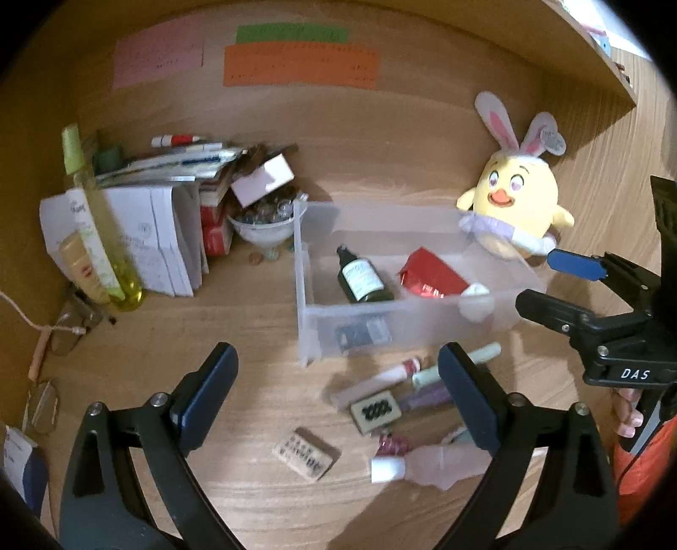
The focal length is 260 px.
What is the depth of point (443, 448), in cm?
15.0
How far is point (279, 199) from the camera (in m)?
0.323
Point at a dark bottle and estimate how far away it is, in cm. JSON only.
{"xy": [360, 281], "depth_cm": 24.8}
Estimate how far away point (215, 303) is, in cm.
26.5
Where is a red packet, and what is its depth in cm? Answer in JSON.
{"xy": [426, 276], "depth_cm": 28.9}
